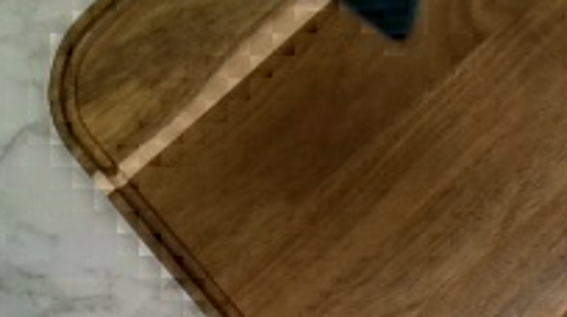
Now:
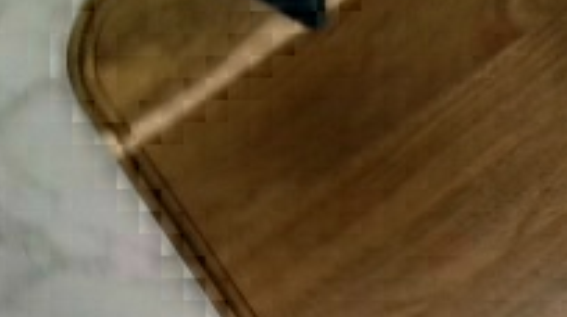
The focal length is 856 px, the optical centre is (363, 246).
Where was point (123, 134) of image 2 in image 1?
[112, 174]
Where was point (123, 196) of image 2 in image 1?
[123, 239]
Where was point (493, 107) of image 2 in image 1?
[467, 109]
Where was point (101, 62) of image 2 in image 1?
[82, 105]
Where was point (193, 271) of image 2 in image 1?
[190, 293]
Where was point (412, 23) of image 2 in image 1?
[380, 37]
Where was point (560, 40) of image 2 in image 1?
[524, 38]
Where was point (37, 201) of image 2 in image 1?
[35, 247]
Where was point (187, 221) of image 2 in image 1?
[184, 251]
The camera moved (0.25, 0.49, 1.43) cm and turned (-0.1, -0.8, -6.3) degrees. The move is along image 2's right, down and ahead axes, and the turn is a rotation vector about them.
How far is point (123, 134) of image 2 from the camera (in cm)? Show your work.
Match in image 1: (112, 174)
Lens distortion: small
Without the rotation = (112, 174) rotated by (0.1, 0.8, 6.3) degrees = (134, 146)
Parallax in y = 146 − 134 = 12 px
Pixels from centre = 146 − 246 = -100 px
Depth = (focal length × move down − pixels from centre × move ahead) ÷ parallax = (856 × 0.49 − (-100) × 1.43) ÷ 12 = (419.44 − (-143)) ÷ 12 = 562.44 ÷ 12 = 46.9 cm
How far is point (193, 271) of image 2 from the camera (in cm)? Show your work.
Match in image 1: (190, 293)
Lens distortion: small
Without the rotation = (190, 293) rotated by (0.1, 0.8, 6.3) degrees = (198, 273)
Parallax in x = 198 − 193 = 5 px, too small to triangulate
Estimated depth ≈ 45.0 cm
